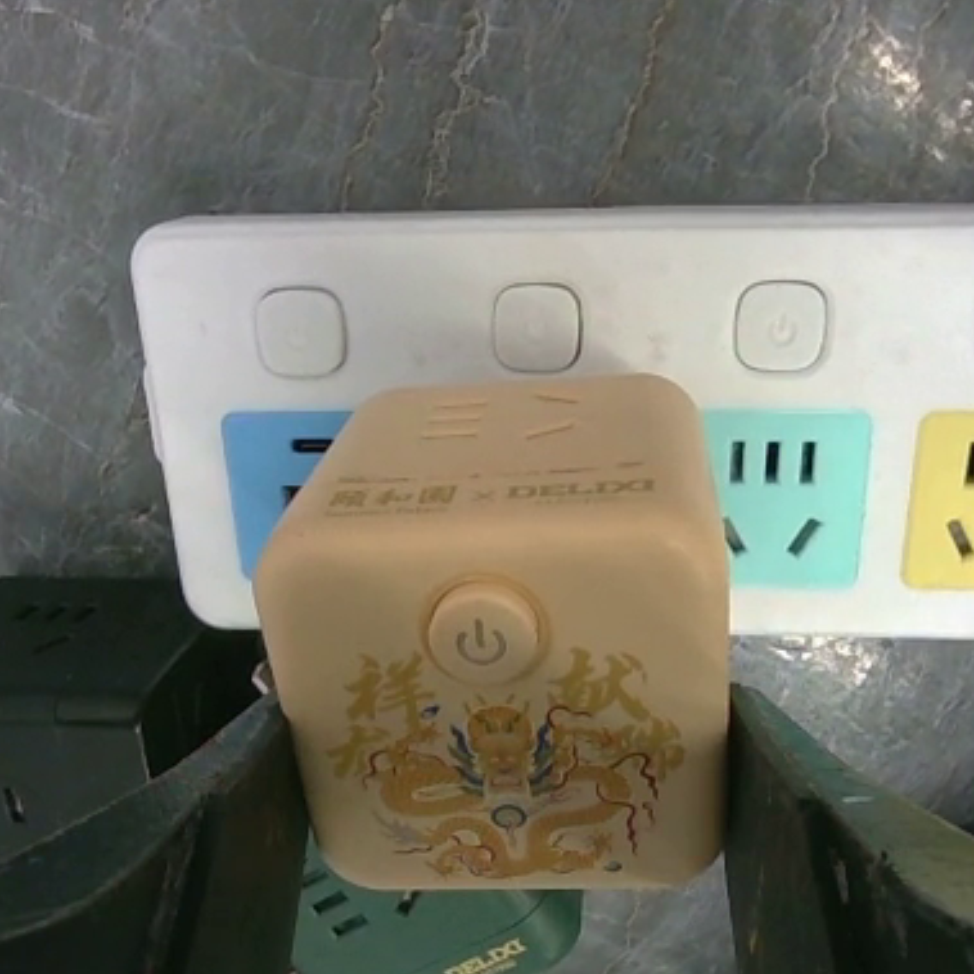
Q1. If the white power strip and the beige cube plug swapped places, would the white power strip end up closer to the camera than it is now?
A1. Yes

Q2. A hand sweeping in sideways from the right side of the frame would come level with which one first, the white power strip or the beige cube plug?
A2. The white power strip

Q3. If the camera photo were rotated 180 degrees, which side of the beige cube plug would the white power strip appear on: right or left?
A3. Left

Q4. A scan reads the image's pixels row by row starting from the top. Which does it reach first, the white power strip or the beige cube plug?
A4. The white power strip

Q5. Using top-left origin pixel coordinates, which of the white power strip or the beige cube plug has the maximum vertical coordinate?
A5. The beige cube plug

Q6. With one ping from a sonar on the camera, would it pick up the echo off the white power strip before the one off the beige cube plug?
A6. No

